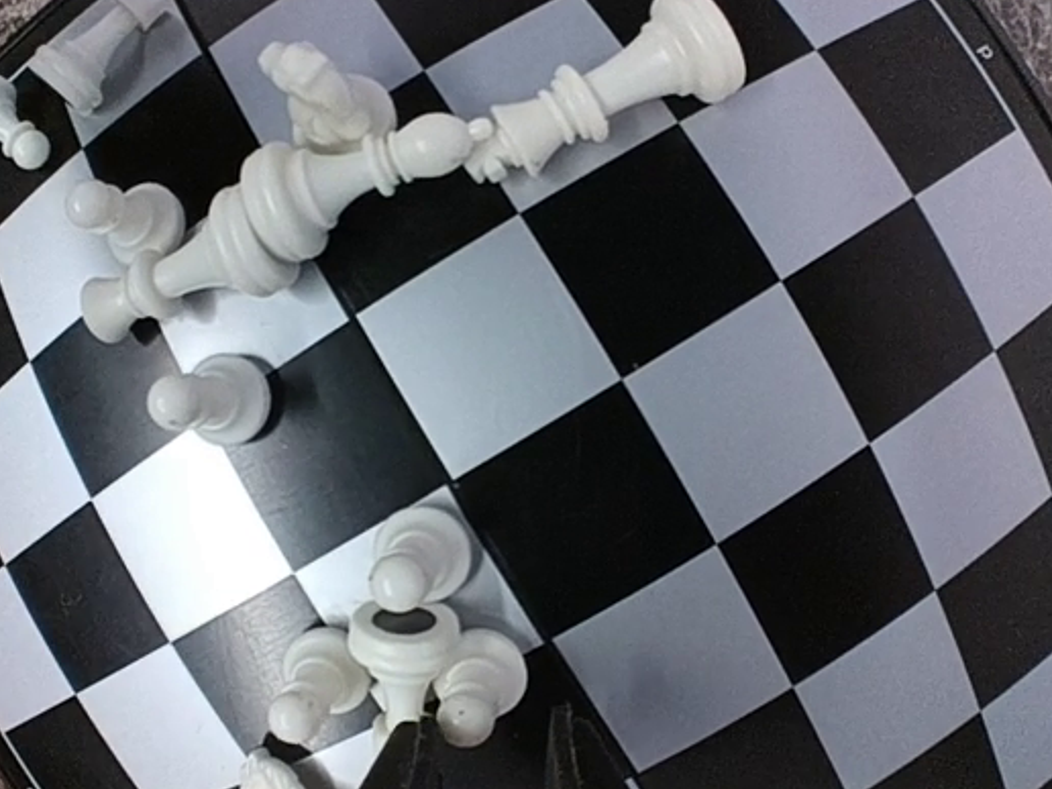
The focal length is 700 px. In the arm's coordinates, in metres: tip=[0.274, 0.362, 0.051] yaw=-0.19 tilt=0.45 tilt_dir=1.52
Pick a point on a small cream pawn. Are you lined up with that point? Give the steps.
Small cream pawn: at (139, 219)
Spot straight below the gripper: (498, 718)
Error right in the picture ≈ -0.062 m
Error up in the picture ≈ 0.084 m
Picture right, in the arm's axes = (cos(yaw), sin(yaw)) = (cos(-0.19), sin(-0.19)) = (0.982, -0.189)
Picture up, in the arm's axes = (-sin(yaw), cos(yaw)) = (0.189, 0.982)
Move = error right · picture right + error up · picture up = -0.062 · (0.982, -0.189) + 0.084 · (0.189, 0.982) = (-0.045, 0.094) m
Goal = tip + move = (0.274, 0.362) + (-0.045, 0.094) = (0.229, 0.456) m
Distance to move = √((-0.045)² + 0.094²) = 0.104 m
Lined up (within 0.02 m)? 0.104 ≥ 0.02, so no
